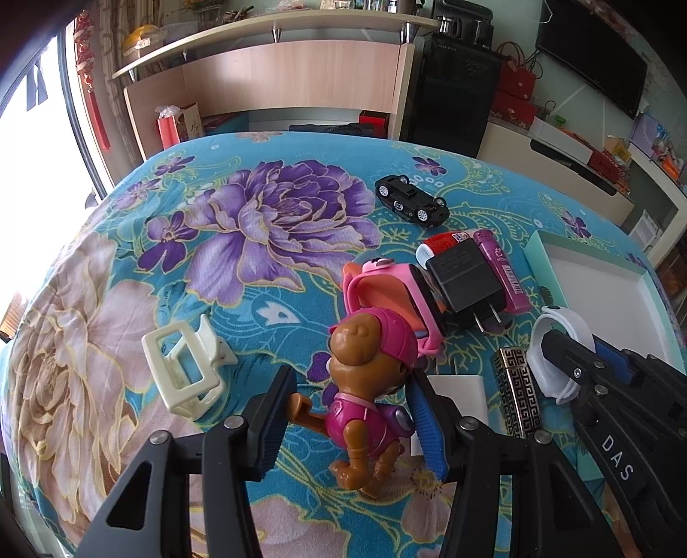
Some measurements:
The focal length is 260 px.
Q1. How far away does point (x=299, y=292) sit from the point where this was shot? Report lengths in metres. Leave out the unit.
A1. 0.181

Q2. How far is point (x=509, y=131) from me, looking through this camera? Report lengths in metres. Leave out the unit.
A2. 0.883

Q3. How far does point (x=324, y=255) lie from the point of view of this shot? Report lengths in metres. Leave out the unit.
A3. 0.204

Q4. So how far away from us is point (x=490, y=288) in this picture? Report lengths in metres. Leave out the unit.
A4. 0.147

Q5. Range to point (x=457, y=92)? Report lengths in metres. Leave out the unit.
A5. 0.789

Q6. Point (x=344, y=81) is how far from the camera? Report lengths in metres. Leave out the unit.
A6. 0.950

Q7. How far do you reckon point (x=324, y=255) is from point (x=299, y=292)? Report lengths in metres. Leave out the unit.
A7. 0.041

